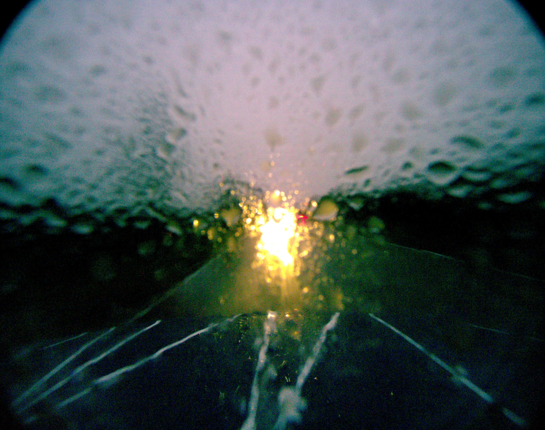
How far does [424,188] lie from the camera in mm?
14293

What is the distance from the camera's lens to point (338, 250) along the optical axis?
865 centimetres

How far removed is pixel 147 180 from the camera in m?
10.00

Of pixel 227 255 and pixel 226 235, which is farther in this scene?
pixel 226 235

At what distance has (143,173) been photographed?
918cm

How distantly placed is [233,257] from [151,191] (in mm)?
5767

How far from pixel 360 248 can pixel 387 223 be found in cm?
949

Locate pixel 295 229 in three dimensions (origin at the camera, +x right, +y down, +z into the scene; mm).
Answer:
(2367, 1341, 21132)

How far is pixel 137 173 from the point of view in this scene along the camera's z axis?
9.34 meters

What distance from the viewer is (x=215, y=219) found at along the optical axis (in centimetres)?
2110

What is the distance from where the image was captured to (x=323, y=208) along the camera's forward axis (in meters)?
40.9

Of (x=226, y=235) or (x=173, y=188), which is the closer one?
(x=173, y=188)

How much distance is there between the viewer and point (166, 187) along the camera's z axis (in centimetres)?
1026

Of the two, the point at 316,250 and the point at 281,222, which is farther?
the point at 281,222

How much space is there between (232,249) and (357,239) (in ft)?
25.3

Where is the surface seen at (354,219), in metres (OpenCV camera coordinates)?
(10.08, 0.36, 23.89)

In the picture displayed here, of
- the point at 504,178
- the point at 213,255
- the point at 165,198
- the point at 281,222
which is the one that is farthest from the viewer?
the point at 281,222

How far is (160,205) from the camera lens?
10.1 meters

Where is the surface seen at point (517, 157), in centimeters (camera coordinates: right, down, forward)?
(1161, -284, 909)

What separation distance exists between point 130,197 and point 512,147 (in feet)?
62.0

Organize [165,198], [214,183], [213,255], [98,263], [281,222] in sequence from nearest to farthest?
[98,263]
[213,255]
[165,198]
[281,222]
[214,183]

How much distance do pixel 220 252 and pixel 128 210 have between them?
4659 mm

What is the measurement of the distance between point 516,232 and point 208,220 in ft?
64.5
